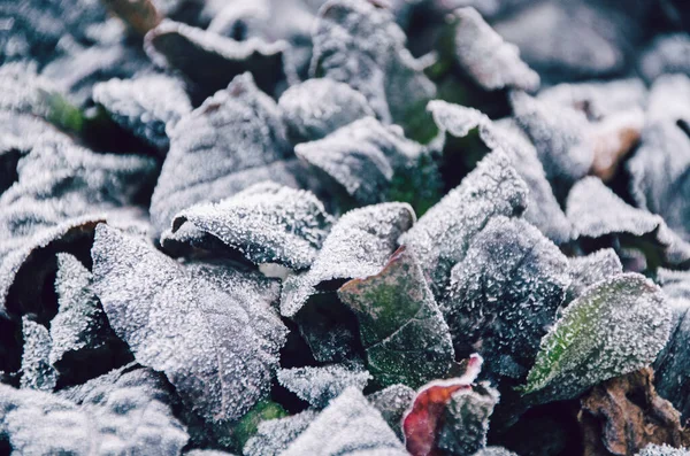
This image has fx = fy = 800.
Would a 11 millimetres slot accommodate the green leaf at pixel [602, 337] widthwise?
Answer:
no
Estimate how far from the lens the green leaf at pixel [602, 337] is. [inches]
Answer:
roughly 7.6 inches
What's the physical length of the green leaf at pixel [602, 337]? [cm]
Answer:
roughly 4.1 centimetres
